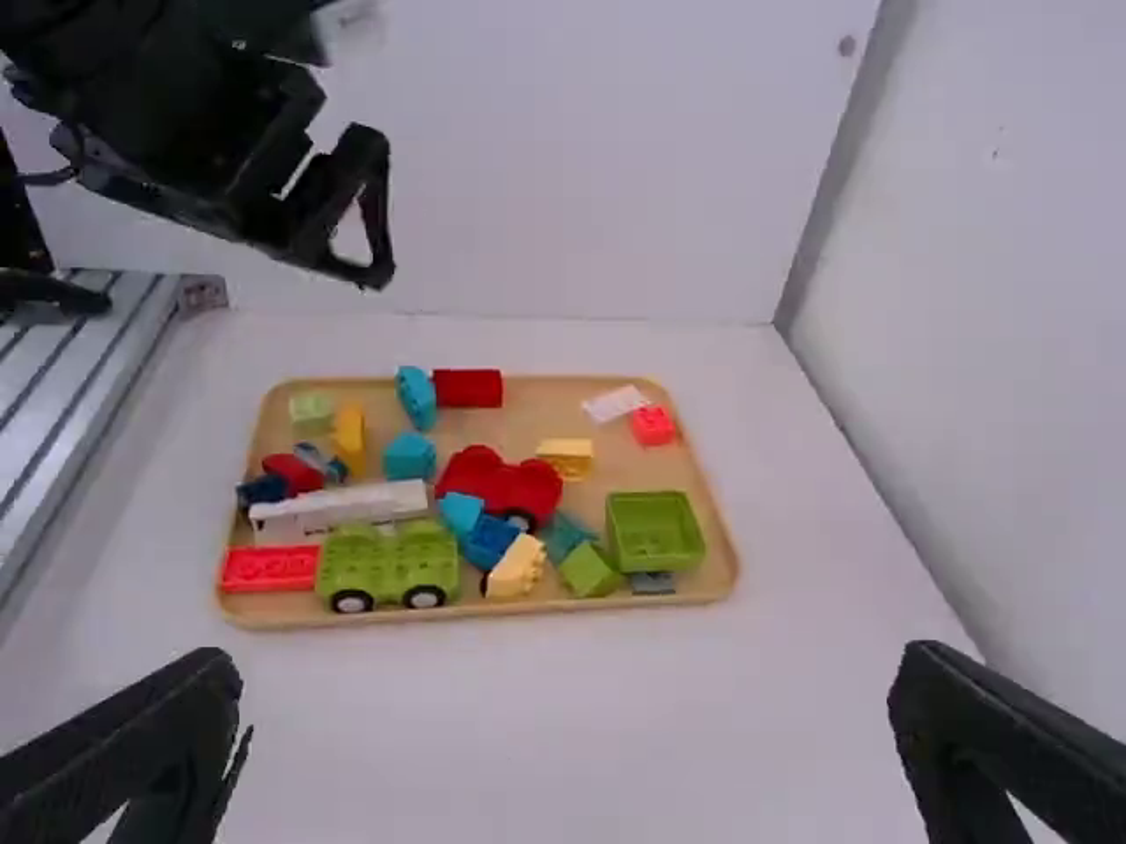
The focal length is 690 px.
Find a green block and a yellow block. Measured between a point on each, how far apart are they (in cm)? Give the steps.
Green block: pixel (592, 579), depth ≈ 49.1 cm
Yellow block: pixel (572, 456), depth ≈ 57.4 cm
Gap in the image plane ≈ 8.5 cm
Depth gap = 57.4 - 49.1 = 8.3 cm
Distance = √(gap in the image plane² + depth gap²) = √(8.5² + 8.3²) = 11.9 cm
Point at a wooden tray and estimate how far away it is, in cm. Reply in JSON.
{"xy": [541, 408], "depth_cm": 66.2}
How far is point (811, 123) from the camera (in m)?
0.691
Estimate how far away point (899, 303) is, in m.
0.648
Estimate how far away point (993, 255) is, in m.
0.536
